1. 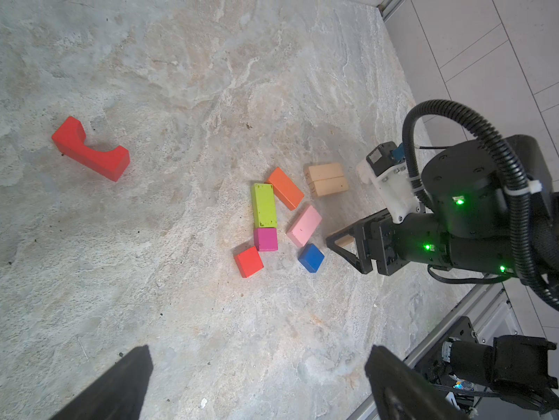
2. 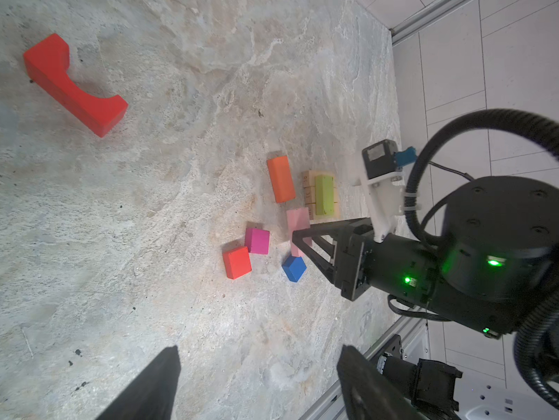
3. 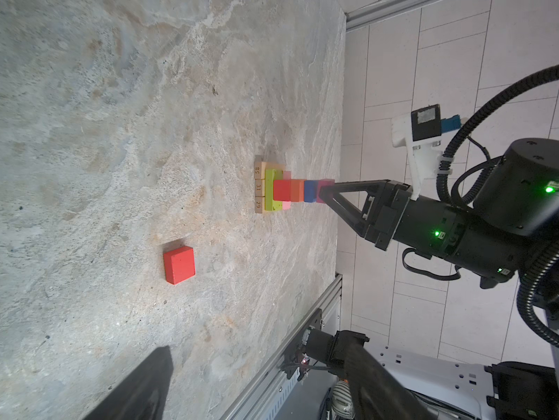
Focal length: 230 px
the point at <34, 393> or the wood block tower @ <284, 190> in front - The point at <34, 393>.
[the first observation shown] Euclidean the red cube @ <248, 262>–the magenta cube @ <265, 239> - 0.04 meters.
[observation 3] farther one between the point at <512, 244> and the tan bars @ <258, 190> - The tan bars @ <258, 190>.
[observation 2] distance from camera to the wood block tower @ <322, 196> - 0.38 meters.
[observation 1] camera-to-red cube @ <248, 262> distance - 0.30 meters.
